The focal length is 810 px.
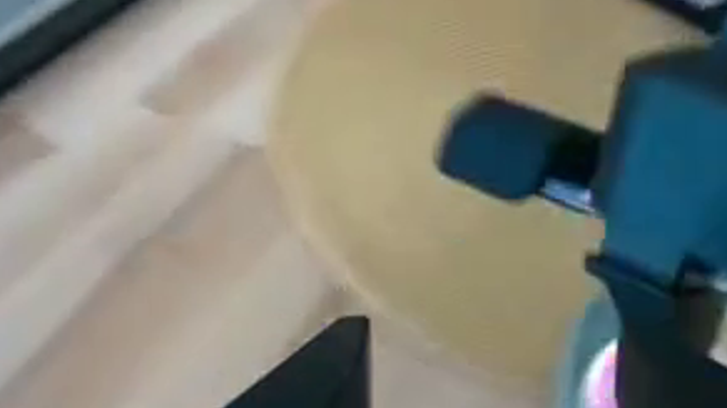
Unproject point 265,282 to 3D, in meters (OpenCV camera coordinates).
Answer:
(-0.059, 0.048, 0.501)

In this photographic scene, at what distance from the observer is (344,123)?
0.599m

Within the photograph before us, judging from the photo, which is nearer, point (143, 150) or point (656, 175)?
point (656, 175)

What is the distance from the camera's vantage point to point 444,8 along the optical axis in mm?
714

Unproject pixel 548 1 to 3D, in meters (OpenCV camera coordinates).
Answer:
(0.169, -0.184, 0.723)

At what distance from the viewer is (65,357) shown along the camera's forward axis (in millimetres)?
447

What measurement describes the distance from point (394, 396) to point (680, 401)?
396 millimetres

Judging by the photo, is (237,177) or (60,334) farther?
(237,177)

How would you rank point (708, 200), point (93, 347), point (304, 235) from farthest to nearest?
point (304, 235) > point (93, 347) > point (708, 200)

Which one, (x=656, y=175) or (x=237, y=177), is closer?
(x=656, y=175)

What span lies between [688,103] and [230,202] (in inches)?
15.74

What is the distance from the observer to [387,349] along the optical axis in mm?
486

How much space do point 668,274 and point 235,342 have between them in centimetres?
33.4

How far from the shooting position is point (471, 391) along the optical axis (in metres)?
0.479

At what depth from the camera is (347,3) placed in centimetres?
69.3

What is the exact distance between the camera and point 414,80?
0.646 m

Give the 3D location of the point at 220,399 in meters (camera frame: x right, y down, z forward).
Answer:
(-0.078, 0.107, 0.449)

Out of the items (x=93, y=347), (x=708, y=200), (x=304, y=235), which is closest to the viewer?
(x=708, y=200)

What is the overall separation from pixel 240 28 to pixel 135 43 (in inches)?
3.20

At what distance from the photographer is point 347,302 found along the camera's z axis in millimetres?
502

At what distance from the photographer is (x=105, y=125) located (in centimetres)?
55.5

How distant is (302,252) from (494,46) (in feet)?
0.909

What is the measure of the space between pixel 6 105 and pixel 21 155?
45mm
